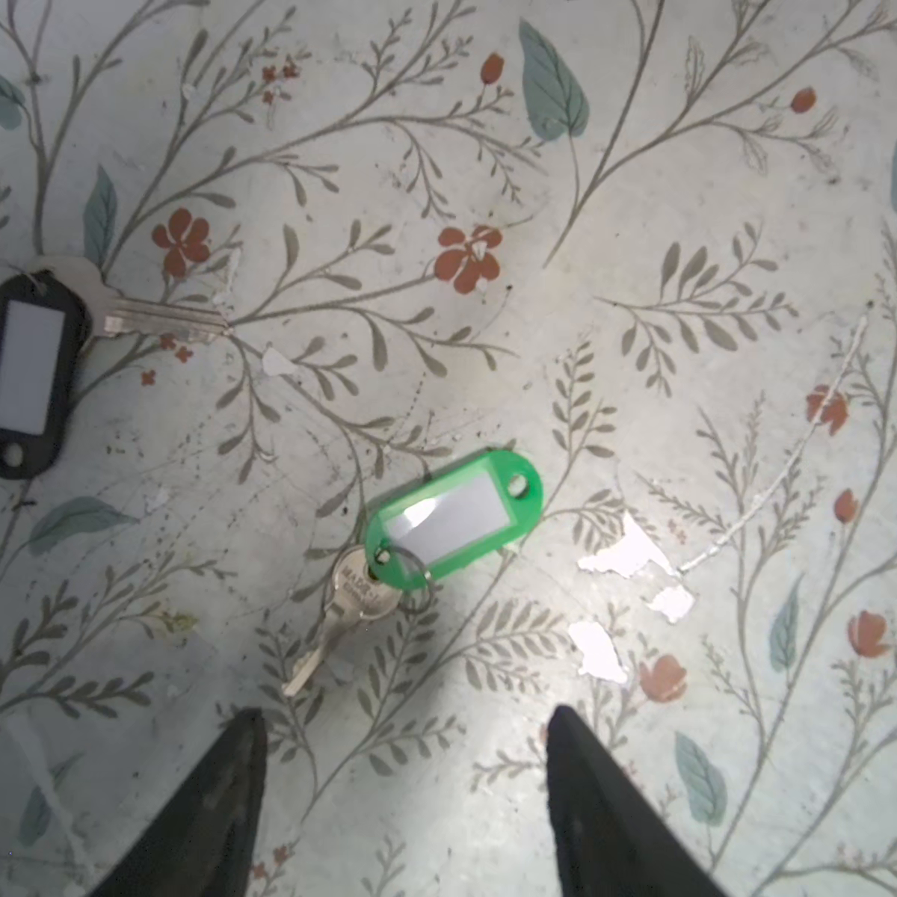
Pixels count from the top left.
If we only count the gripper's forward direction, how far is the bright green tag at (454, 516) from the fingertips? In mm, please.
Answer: Something like 46 millimetres.
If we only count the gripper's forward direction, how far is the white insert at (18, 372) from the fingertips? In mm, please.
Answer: Something like 61 millimetres.
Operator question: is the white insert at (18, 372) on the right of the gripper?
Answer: Nope.
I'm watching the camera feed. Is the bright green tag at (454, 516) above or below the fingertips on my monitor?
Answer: In the image, the bright green tag at (454, 516) is above the fingertips.
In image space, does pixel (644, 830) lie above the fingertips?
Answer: Nope.
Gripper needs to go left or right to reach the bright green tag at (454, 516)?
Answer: Hmm, right.
